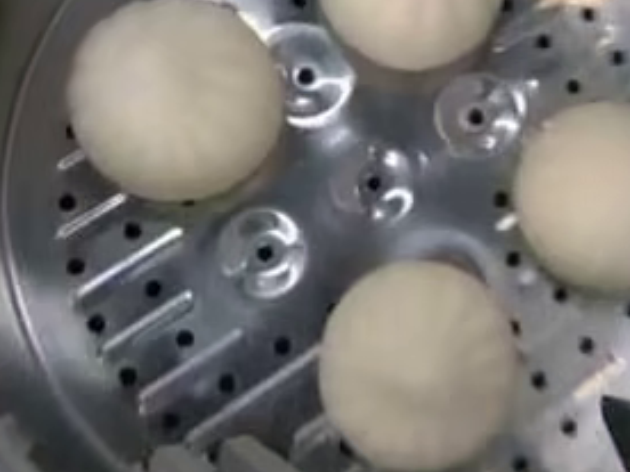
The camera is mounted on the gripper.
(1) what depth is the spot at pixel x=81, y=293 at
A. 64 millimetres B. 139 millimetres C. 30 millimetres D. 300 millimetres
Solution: D
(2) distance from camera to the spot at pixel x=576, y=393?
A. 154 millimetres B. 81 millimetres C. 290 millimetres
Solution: C
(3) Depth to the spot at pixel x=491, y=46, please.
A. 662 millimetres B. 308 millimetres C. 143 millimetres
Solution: B
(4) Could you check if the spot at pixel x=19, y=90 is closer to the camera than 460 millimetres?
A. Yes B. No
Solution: A
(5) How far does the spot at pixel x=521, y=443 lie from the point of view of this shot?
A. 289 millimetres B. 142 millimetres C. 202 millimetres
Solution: A
